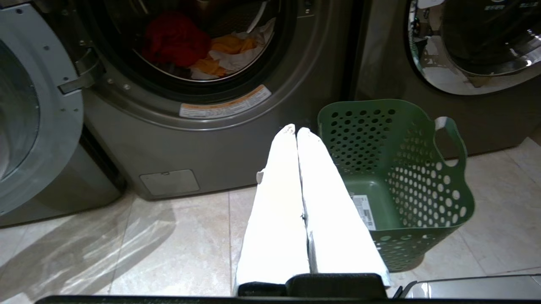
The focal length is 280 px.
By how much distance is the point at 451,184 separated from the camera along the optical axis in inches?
22.93

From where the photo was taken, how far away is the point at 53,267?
31.51 inches

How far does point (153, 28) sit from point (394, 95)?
746mm

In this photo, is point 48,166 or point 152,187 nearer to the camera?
point 48,166

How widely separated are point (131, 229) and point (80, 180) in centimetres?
21.0

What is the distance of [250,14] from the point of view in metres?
1.039

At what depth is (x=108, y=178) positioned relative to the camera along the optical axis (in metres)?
0.865

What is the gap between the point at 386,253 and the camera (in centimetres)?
59.9

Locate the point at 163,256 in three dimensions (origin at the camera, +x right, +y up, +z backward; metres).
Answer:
(-0.312, -0.294, -0.804)

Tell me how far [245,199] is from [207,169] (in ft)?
0.541

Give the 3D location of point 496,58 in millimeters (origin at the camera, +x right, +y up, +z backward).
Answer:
(562, 243, -680)

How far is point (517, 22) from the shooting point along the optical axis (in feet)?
2.035

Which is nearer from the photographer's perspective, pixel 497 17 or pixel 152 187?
pixel 497 17

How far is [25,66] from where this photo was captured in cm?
47.6

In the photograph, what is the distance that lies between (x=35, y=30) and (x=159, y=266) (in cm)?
62.1

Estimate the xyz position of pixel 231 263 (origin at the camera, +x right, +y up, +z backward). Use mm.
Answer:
(-108, -305, -777)

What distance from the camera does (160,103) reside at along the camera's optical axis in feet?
2.255

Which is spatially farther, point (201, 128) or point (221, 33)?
point (221, 33)

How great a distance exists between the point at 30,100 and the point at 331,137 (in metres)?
0.698

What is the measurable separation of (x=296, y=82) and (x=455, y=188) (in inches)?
16.79

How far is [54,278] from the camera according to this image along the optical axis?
779mm
